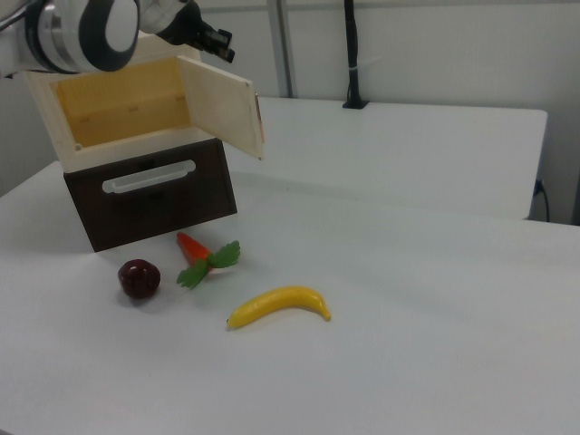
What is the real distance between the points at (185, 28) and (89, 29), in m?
0.185
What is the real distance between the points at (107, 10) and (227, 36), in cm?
22.9
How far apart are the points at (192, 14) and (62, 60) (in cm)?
21.2
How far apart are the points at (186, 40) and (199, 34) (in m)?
0.024
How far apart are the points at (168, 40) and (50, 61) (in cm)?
18.6
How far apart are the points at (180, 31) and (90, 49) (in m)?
0.180
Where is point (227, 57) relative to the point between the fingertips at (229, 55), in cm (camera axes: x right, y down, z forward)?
-0.3, 0.8, -1.5
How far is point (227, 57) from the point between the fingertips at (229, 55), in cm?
1.8
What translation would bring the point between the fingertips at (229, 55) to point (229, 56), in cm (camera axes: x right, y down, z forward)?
0.2, 0.8, -2.1
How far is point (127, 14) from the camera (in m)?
0.689
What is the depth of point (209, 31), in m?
0.853
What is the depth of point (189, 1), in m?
0.817
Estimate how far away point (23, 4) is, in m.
0.729
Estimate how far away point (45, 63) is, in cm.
72.4
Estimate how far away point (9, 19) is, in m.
0.714
